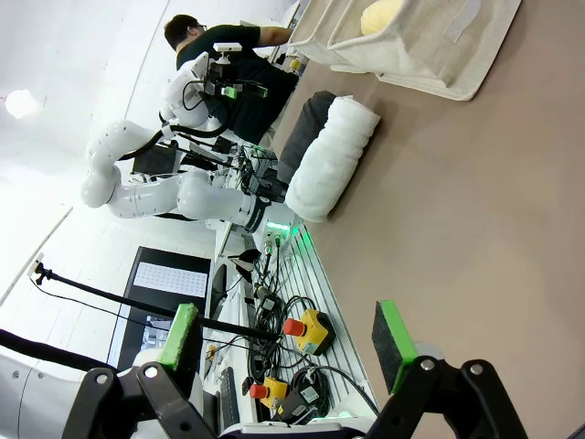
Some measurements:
Input: Is the surface at (214, 350) at less than 80 cm from the camera? Reply YES or NO.
Output: NO.
Input: Compare the white towel located at (334, 155) with the surface at (473, 205): which one is closer to the camera?
Output: The surface at (473, 205).
Input: Can you tell me which is farther away, the surface at (284, 133) or the surface at (155, 369)?
Output: The surface at (284, 133).
Input: The surface at (408, 95) — depth?
Output: Roughly 45.4 cm.
Input: What's the depth of the surface at (261, 167) in this frame?
Output: Roughly 226.7 cm.
Input: Give the depth of the surface at (567, 240) relative to the camera.
Output: Roughly 18.9 cm.
Input: Tell me how far it is between the white towel located at (334, 155) and the surface at (284, 133).
Output: Roughly 61.5 cm.
Input: distance the surface at (261, 167) and the surface at (214, 350)
Output: Roughly 129.3 cm.
